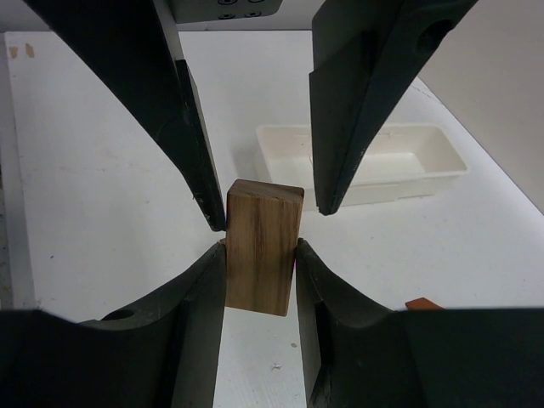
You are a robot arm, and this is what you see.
In camera coordinates, the spot at column 471, row 66 has a depth of fifty-nine centimetres.
Straight-line distance, the spot at column 177, row 200 to the spot at column 478, row 273: forty centimetres.
The spot at column 337, row 110 appears at a camera distance of eleven centimetres.
The spot at column 478, row 273 sits forty-four centimetres from the camera.
The 3D distance between the spot at column 396, row 233 and the spot at column 337, row 110 comes to thirty-seven centimetres.
Measured from the camera, the spot at column 309, row 365 is ten centimetres away.
From the viewpoint of this photo, the spot at column 177, row 200 is thirty-nine centimetres away.
The camera sees the spot at column 320, row 166 at a depth of thirteen centimetres.
